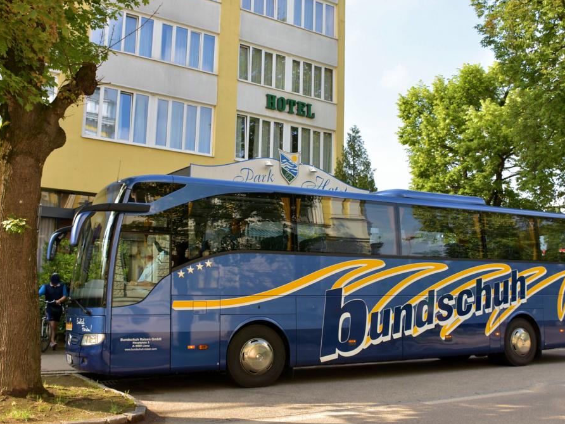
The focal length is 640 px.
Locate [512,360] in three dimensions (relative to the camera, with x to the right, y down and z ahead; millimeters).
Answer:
(5039, 3267, 13891)

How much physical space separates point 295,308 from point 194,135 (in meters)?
14.3

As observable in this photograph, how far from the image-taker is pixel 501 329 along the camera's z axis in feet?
45.1

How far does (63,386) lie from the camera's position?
966 centimetres

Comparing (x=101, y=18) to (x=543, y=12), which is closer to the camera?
(x=101, y=18)

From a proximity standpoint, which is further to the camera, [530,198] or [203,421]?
[530,198]

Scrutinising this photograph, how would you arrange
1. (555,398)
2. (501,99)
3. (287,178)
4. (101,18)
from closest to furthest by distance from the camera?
(555,398)
(101,18)
(287,178)
(501,99)

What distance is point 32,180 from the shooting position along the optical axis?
27.7 feet

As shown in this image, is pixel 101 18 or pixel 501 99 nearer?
pixel 101 18

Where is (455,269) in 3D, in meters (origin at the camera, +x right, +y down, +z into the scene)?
(3.57, 1.19, 13.10)

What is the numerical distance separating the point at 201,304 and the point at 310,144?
17894mm

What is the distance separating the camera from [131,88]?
2275cm

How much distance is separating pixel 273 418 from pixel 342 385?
3.28m

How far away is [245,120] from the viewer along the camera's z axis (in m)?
25.7

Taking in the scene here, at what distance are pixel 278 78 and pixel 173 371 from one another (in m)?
18.6

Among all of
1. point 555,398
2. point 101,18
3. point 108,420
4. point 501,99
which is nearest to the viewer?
point 108,420

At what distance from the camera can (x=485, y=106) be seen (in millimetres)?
36474

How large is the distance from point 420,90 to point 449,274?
29.7m

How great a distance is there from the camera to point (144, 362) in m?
9.73

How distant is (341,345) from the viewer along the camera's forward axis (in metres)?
11.6

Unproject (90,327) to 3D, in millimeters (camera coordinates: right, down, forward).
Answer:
(-2884, 1732, 9735)

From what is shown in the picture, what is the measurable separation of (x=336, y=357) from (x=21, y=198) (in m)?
6.01

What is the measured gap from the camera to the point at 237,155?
2513 centimetres
